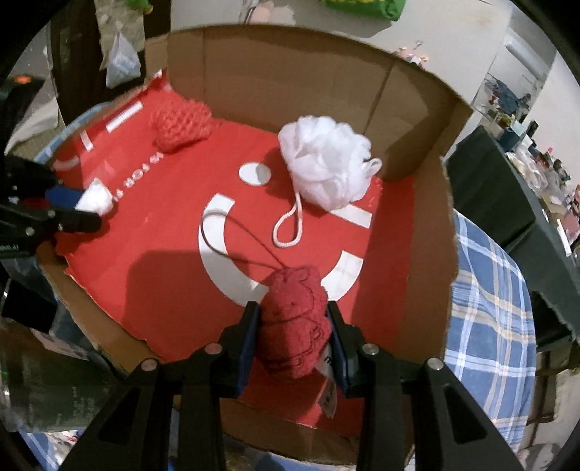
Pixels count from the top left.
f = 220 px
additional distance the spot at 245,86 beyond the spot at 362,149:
1.6 in
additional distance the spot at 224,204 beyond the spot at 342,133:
1.2 in
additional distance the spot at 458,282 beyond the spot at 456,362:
1.5 in
